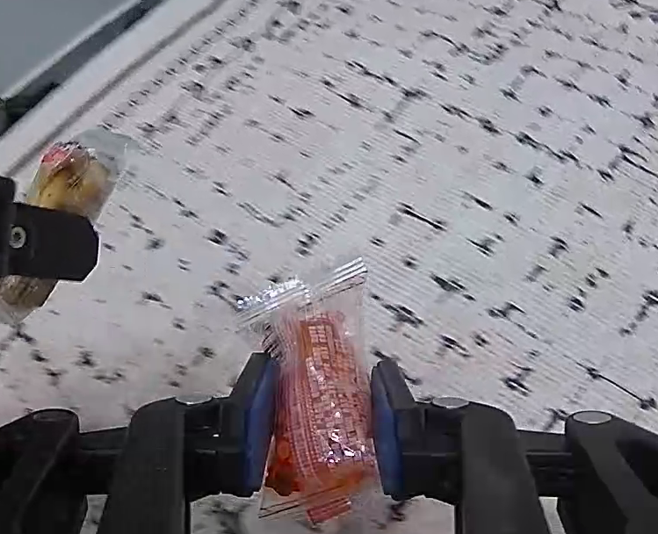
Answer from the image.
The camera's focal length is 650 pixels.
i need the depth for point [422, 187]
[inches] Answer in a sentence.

Point [422, 187] lies at roughly 10.8 inches from the camera.

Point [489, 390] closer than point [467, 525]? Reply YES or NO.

NO.

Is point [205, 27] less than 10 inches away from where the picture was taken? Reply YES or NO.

NO.

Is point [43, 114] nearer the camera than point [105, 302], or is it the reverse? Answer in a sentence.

Of point [43, 114] and point [105, 302], the shallower in depth is point [105, 302].

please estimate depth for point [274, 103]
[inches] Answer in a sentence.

The camera is separated from point [274, 103] by 13.2 inches.

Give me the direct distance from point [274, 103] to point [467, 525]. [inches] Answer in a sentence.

In the real scene, point [274, 103] and point [467, 525] are separated by 11.7 inches, point to point.

